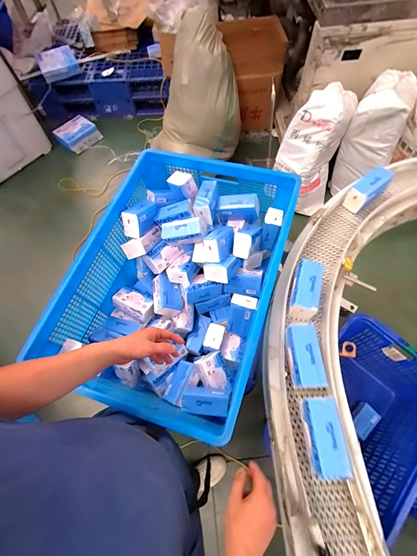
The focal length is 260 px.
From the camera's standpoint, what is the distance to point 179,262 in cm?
96.8

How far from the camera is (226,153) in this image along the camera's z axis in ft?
6.07

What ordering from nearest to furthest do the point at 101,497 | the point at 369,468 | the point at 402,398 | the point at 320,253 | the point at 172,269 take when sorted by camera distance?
the point at 101,497
the point at 320,253
the point at 172,269
the point at 369,468
the point at 402,398

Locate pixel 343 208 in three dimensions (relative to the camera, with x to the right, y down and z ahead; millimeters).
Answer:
(449, -229, 878)

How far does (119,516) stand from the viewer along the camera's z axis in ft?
1.01

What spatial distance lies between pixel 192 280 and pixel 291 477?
619 millimetres

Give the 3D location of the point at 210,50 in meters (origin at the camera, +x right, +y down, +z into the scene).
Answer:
(0.013, -1.273, 1.484)

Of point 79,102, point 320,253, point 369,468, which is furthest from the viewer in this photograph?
point 79,102

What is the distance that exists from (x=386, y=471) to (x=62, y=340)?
4.170 ft

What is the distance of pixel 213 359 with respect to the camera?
0.88 metres

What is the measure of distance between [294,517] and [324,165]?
171.0 cm

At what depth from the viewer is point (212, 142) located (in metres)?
1.77

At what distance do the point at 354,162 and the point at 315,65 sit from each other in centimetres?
58.9

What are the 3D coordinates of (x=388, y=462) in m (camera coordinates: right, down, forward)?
(0.715, 0.730, 1.050)

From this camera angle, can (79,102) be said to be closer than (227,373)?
No

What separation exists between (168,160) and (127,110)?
1.77 meters

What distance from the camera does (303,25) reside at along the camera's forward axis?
5.763 feet

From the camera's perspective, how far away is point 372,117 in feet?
4.60

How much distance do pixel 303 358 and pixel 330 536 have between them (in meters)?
0.34

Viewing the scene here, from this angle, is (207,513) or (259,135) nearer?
(207,513)

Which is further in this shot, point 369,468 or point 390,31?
point 390,31

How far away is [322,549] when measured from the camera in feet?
1.49

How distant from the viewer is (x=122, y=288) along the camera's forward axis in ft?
3.19
